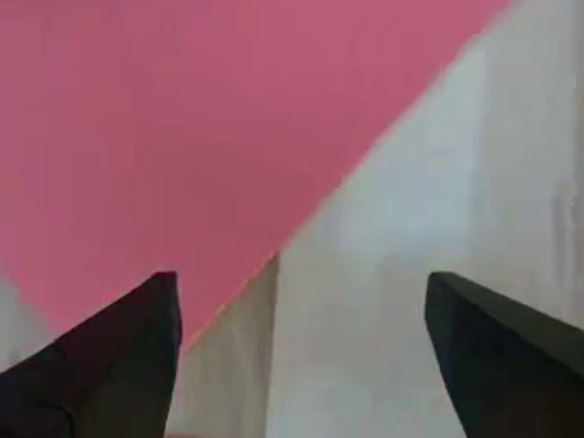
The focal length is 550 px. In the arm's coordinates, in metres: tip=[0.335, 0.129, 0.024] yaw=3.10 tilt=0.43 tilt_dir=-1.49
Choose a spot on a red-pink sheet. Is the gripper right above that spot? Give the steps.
Red-pink sheet: pixel (126, 66)
Going straight down, the gripper lands at: (311, 289)
Error right in the image ≈ -0.046 m
Error up in the image ≈ 0.055 m
Image right, in the arm's axes = (cos(yaw), sin(yaw)) = (cos(3.10), sin(3.10)) = (-0.999, 0.042)
Image up, in the arm's axes = (-sin(yaw), cos(yaw)) = (-0.042, -0.999)
Move = error right × image right + error up × image up = -0.046 × (-0.999, 0.042) + 0.055 × (-0.042, -0.999) = (0.044, -0.057) m
Target = tip + move = (0.335, 0.129) + (0.044, -0.057) = (0.379, 0.072) m
Length of the move = √(0.044² + (-0.057)²) = 0.072 m
Lined up (within 0.02 m)? 0.072 ≥ 0.02, so no
